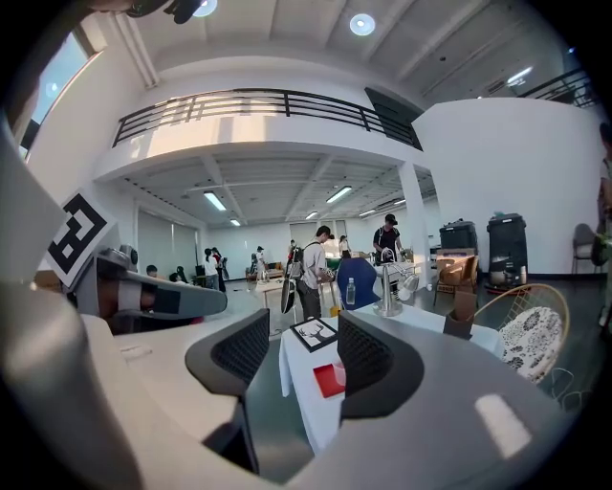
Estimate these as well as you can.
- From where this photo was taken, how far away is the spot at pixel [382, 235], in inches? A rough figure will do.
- 94 in
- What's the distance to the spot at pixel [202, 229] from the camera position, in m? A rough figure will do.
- 4.42 m
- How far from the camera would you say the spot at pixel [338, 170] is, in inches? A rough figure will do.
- 111 in
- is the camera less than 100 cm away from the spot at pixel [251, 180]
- Nope
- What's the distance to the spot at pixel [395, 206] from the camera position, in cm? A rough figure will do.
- 442 cm
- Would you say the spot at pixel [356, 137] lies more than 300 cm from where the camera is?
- Nope
